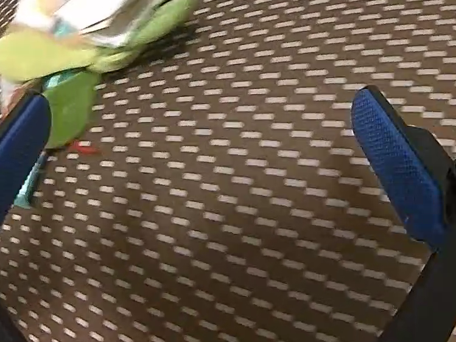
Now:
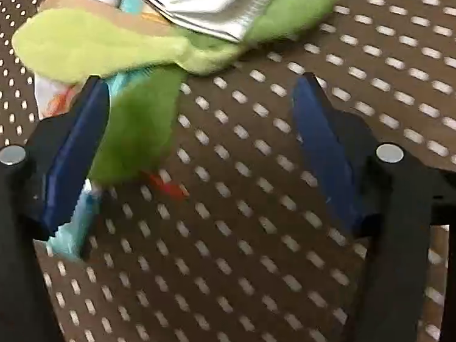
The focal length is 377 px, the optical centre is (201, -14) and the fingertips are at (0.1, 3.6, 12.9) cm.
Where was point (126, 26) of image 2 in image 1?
[58, 43]
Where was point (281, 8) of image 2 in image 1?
[149, 27]
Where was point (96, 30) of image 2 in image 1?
[39, 47]
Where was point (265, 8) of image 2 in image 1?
[140, 27]
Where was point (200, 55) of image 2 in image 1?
[103, 60]
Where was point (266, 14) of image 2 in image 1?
[141, 31]
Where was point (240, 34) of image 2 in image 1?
[122, 44]
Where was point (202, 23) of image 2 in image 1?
[100, 39]
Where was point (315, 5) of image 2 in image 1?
[169, 23]
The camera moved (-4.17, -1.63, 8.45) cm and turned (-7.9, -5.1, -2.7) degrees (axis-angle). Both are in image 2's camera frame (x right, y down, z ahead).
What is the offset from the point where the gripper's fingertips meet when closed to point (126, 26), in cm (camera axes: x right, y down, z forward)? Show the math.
Same point in image 1: (58, 43)
Lens distortion: too large to triangulate
Depth ≈ 16.3 cm
Right of the camera = (x − centre x) × depth ÷ focal length = (126 − 201) × 16.3 ÷ 377 = -3.2 cm
Down from the camera = (y − centre y) × depth ÷ focal length = (26 − (-14)) × 16.3 ÷ 377 = 1.7 cm
From the fingertips = (right, down, depth) − fingertips = (-3.2, 1.7, 16.3) − (0.1, 3.6, 12.9) = (-3.3, -1.9, 3.4) cm
Between the fingers? no
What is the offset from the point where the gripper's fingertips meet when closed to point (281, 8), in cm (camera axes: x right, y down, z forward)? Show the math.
Same point in image 1: (149, 27)
Lens distortion: small
With the camera's turn undone = (149, 27) rotated by (7.9, 5.1, 2.7) degrees = (182, -27)
Shift in x = 182 − 281 = -99 px
Pixels from centre = 182 − 201 = -19 px
Depth = (focal length × move right − pixels from centre × move ahead) ÷ shift = (377 × (-4.17) − (-19) × 8.45) ÷ (-99) = (-1572.09 − (-160.55)) ÷ (-99) = -1411.54 ÷ (-99) = 14.3 cm
Right of the camera = (x − centre x) × depth ÷ focal length = (281 − 201) × 14.3 ÷ 377 = 3.0 cm
Down from the camera = (y − centre y) × depth ÷ focal length = (8 − (-14)) × 14.3 ÷ 377 = 0.8 cm
From the fingertips = (right, down, depth) − fingertips = (3.0, 0.8, 14.3) − (0.1, 3.6, 12.9) = (2.9, -2.8, 1.4) cm
Between the fingers? no
